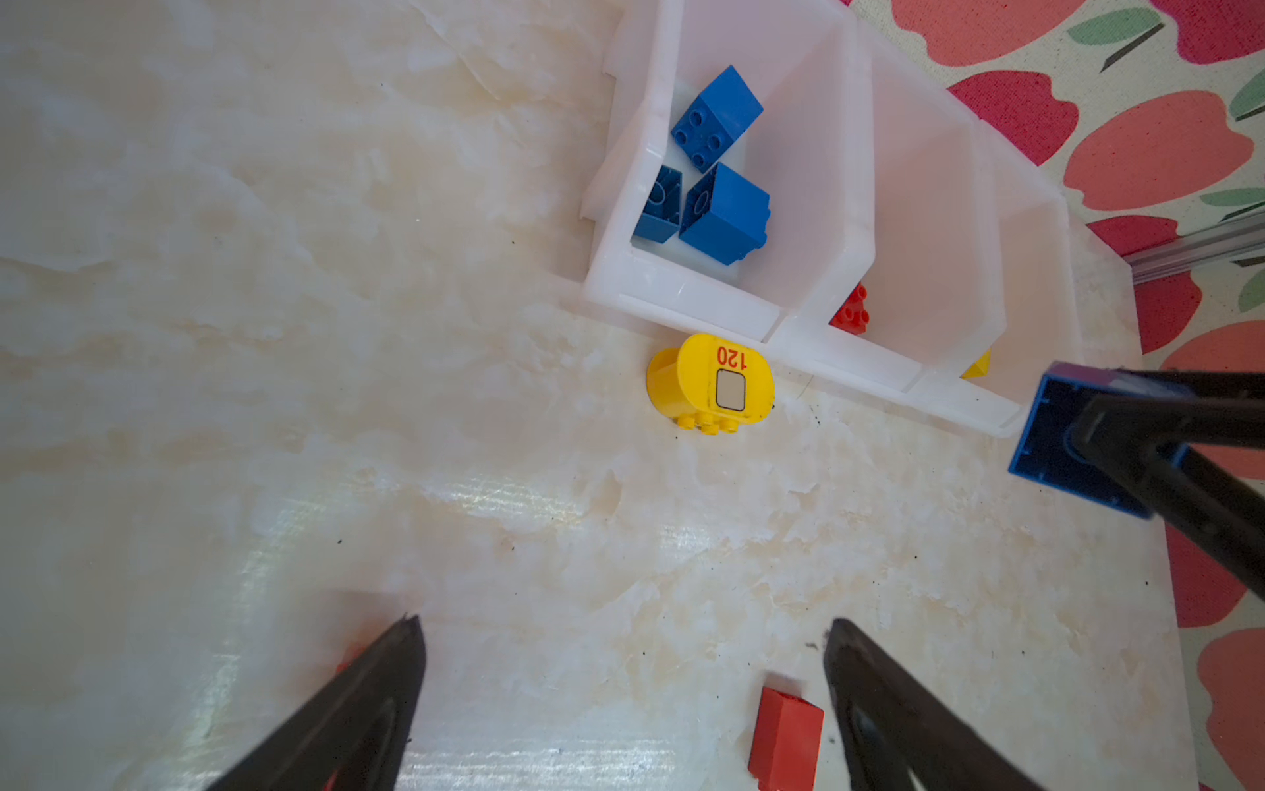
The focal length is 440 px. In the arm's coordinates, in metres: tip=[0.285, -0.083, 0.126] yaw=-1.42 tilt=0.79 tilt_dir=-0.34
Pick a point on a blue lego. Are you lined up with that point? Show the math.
Blue lego: pixel (727, 108)
Spot straight below the gripper: (505, 562)
Error right in the picture ≈ 0.107 m
Error up in the picture ≈ 0.231 m
Picture right, in the arm's axes = (cos(yaw), sin(yaw)) = (cos(-1.42), sin(-1.42)) = (0.150, -0.989)
Picture up, in the arm's axes = (-sin(yaw), cos(yaw)) = (0.989, 0.150)
Move = error right · picture right + error up · picture up = 0.107 · (0.150, -0.989) + 0.231 · (0.989, 0.150) = (0.245, -0.071) m
New position = tip + move = (0.285, -0.083) + (0.245, -0.071) = (0.530, -0.154) m
Length of the move = √(0.245² + (-0.071)²) = 0.255 m
Lined up (within 0.02 m)? 0.255 ≥ 0.02, so no
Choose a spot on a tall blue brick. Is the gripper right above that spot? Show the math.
Tall blue brick: pixel (661, 215)
Spot straight below the gripper: (505, 562)
Error right in the picture ≈ 0.073 m
Error up in the picture ≈ 0.168 m
Picture right, in the arm's axes = (cos(yaw), sin(yaw)) = (cos(-1.42), sin(-1.42)) = (0.150, -0.989)
Picture up, in the arm's axes = (-sin(yaw), cos(yaw)) = (0.989, 0.150)
Move = error right · picture right + error up · picture up = 0.073 · (0.150, -0.989) + 0.168 · (0.989, 0.150) = (0.177, -0.047) m
New position = tip + move = (0.285, -0.083) + (0.177, -0.047) = (0.462, -0.130) m
Length of the move = √(0.177² + (-0.047)²) = 0.183 m
Lined up (within 0.02 m)? 0.183 ≥ 0.02, so no
